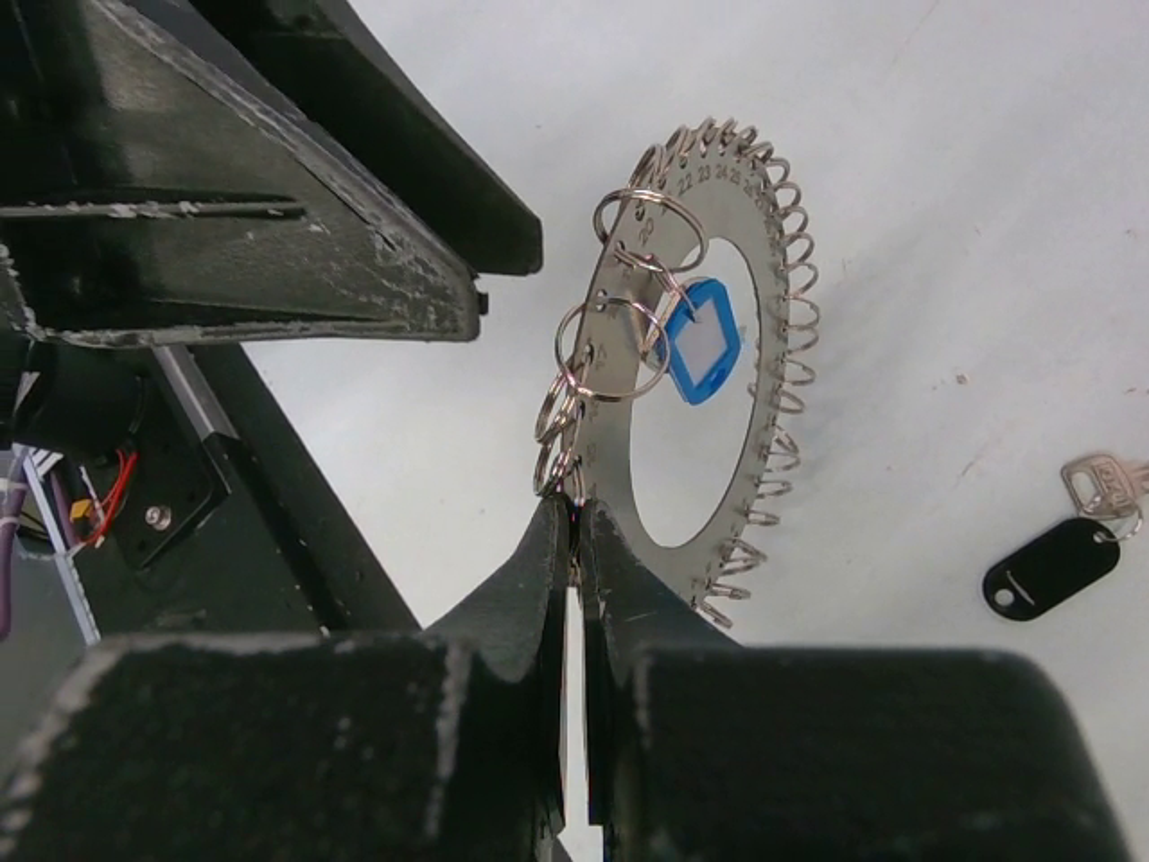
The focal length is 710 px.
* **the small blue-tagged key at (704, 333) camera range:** 173 mm.
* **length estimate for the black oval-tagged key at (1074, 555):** 49 mm.
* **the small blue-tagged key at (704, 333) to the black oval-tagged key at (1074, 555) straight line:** 178 mm.
